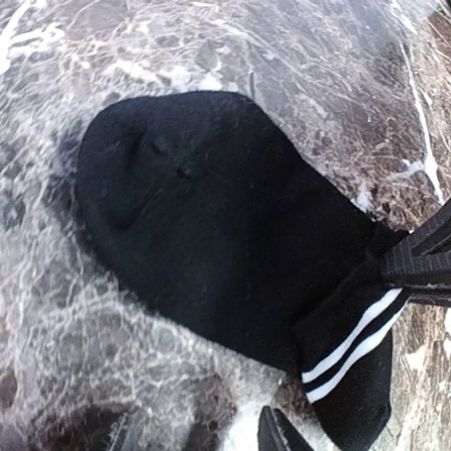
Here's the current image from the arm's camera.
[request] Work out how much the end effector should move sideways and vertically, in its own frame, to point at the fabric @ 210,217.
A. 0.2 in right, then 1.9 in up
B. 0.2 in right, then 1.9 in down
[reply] A.
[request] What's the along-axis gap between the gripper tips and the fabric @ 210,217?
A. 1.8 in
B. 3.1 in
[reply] A.
